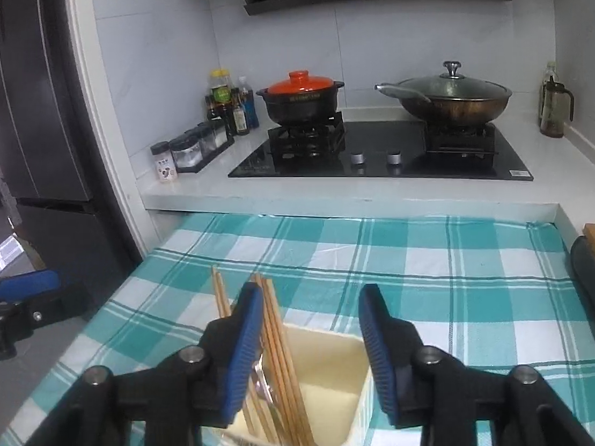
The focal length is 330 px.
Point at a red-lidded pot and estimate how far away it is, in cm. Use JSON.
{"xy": [304, 97], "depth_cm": 83.8}
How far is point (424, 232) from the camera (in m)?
0.611
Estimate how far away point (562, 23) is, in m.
0.707
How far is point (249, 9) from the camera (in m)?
0.973
